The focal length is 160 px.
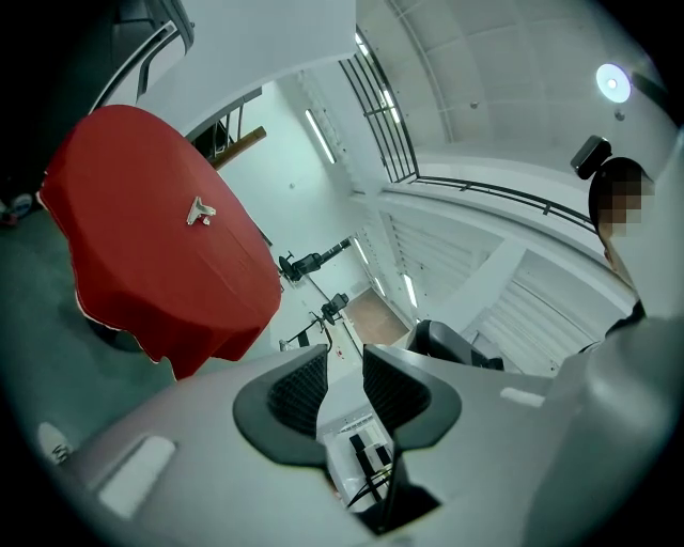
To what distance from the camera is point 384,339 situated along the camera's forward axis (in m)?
5.220

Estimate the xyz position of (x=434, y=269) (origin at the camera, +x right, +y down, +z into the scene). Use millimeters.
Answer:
(1703, -5, 2821)

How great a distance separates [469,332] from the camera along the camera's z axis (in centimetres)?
78.6

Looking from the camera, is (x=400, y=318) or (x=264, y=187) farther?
(x=400, y=318)

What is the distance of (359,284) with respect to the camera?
6.203 metres

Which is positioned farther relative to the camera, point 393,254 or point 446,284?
point 393,254

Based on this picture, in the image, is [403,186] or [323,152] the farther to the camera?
[323,152]

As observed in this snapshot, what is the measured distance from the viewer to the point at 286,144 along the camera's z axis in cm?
282.5

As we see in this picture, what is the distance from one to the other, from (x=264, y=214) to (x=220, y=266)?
141.10 inches

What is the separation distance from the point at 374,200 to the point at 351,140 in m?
1.173

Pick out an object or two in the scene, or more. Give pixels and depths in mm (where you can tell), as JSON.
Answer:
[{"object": "red table", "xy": [149, 278]}, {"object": "clip", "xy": [199, 211], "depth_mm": 403}]

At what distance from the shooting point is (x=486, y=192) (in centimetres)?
179.8

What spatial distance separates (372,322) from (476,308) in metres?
5.171

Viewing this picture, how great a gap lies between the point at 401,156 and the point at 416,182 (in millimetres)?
641

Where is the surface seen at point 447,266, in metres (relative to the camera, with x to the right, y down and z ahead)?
(1.694, -0.057, 2.397)

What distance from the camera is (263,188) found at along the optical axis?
312.1 centimetres

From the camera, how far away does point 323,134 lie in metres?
2.593

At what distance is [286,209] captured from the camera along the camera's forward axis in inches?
141.16
